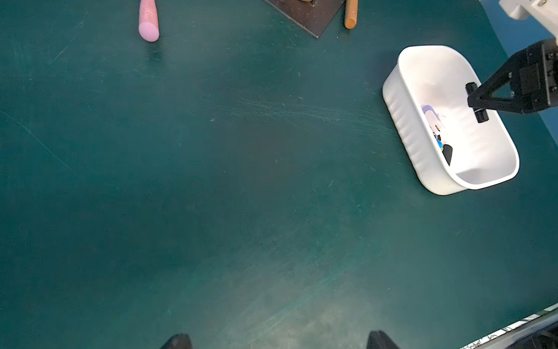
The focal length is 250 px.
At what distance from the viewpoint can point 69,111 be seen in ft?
1.042

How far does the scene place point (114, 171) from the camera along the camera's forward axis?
30.7cm

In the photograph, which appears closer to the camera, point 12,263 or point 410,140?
point 12,263

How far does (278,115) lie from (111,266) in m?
0.275

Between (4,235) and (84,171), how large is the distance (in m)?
0.091

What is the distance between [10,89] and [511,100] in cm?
60.2

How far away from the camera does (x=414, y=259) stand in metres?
0.361

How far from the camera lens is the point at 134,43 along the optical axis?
1.205 ft

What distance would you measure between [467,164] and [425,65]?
0.614 feet

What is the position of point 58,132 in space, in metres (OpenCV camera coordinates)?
(-0.262, -0.047, 0.307)

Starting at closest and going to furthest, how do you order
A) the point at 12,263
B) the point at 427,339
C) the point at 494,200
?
the point at 12,263 → the point at 427,339 → the point at 494,200

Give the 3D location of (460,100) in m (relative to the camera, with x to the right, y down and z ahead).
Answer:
(0.345, -0.131, 0.480)

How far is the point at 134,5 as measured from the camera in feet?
1.271

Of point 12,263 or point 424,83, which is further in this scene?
point 424,83

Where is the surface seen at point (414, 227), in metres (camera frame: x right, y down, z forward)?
(0.204, 0.075, 0.378)

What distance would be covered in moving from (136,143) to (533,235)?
25.26 inches

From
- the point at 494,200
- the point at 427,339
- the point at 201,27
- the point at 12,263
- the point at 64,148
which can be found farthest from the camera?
the point at 494,200

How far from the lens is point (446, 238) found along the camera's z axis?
15.17 inches

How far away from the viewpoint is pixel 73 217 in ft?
0.926

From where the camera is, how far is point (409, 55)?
43.2cm

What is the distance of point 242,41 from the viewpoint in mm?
414

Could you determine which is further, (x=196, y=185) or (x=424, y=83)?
(x=424, y=83)

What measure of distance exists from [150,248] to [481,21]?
80.3cm
